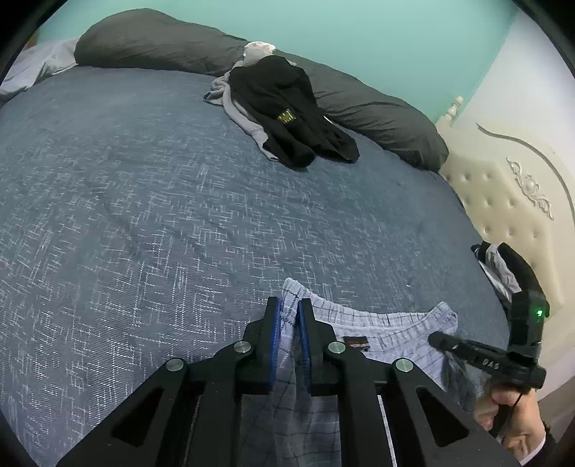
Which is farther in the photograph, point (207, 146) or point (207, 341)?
point (207, 146)

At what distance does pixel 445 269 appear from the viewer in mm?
403

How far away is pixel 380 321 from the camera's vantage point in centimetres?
20.7

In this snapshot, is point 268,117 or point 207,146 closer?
point 207,146

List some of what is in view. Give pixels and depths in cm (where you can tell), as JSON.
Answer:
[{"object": "cream headboard", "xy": [503, 200]}, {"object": "bed", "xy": [143, 215], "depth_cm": 17.0}]

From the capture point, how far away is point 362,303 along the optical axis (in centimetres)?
23.0

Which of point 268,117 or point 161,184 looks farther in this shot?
point 268,117

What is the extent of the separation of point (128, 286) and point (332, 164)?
17.10 inches

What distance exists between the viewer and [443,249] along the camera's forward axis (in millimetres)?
466

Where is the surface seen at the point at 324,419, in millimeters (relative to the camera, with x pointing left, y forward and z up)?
(-26, 122, -127)

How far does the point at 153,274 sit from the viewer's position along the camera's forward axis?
147 mm

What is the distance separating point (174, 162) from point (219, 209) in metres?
0.095

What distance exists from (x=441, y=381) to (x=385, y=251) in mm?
217

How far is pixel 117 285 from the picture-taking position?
0.410 feet

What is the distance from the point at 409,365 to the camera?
63 mm

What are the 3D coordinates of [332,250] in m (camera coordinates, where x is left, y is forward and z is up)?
(-0.052, 0.262, -0.008)

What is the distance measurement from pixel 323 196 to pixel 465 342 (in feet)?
0.980

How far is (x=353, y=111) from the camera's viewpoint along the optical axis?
725mm
